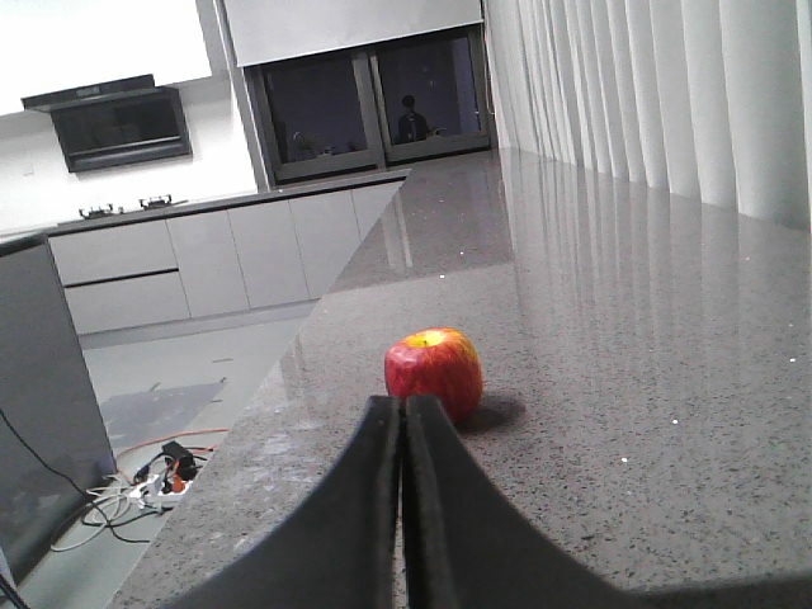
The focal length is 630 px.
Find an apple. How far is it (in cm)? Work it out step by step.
Location: (435, 360)
Endpoints: (389, 348), (482, 386)
Size in pixels = sqrt((482 - 389)^2 + (386 - 348)^2) = 100 px
Real size ≈ 7.2 cm
Depth = focal length * real size / size in pixels = 630 * 7.2 / 100 = 45.4 cm
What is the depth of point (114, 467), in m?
2.40
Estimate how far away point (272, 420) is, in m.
0.52
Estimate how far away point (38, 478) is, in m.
2.00
